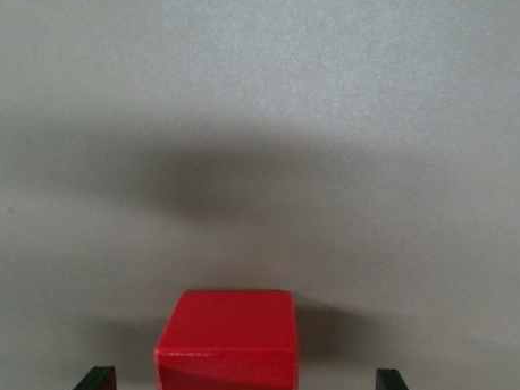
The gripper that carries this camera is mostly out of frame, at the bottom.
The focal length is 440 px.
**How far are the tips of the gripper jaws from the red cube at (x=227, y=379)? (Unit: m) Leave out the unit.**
0.019

